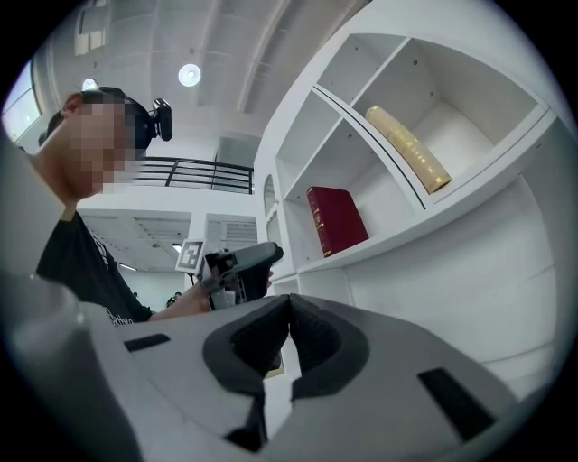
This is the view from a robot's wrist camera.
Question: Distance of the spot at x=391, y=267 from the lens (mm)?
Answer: About 384 millimetres.

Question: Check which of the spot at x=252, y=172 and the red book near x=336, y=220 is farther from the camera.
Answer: The farther one is the spot at x=252, y=172.

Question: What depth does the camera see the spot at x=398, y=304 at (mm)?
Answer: Close to 341 millimetres.

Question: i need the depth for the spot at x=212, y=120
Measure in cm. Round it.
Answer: The camera is 256 centimetres from the spot at x=212, y=120.

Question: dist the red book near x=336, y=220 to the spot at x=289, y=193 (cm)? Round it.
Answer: Just about 25 centimetres.

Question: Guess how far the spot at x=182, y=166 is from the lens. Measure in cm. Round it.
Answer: Around 212 centimetres.

